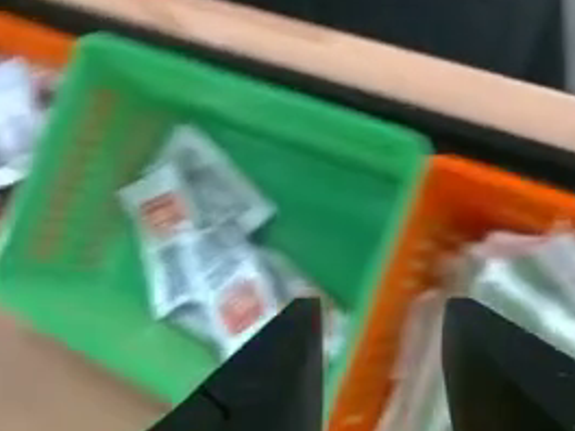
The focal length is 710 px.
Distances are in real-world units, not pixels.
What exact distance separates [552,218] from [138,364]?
15.0 cm

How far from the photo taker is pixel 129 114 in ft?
1.015

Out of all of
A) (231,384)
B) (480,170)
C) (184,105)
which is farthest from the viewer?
(184,105)

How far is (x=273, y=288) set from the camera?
279 millimetres

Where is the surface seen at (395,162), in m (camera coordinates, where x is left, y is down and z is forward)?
(-0.038, -0.019, 0.244)

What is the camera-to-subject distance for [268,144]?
0.301m

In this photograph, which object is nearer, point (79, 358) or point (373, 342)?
point (373, 342)

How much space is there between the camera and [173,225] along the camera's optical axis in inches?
12.10

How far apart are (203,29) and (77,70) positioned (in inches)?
2.77

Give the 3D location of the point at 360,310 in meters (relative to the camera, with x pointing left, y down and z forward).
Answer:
(-0.023, 0.030, 0.221)

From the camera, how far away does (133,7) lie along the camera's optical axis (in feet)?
1.140

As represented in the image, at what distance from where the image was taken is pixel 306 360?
0.271 ft

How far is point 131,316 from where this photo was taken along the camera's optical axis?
30.3 centimetres

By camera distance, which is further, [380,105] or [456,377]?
[380,105]

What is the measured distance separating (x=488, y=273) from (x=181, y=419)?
163mm

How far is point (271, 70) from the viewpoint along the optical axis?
0.309 metres

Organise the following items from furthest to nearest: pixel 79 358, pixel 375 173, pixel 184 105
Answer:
1. pixel 79 358
2. pixel 184 105
3. pixel 375 173

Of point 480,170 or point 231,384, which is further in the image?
point 480,170

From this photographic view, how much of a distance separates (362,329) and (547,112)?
113 mm

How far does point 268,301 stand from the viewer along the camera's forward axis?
0.276 meters

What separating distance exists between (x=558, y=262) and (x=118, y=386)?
20.4cm

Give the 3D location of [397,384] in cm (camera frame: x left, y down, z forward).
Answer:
(-3.8, 5.7, 23.8)

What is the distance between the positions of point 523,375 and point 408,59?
0.751 ft
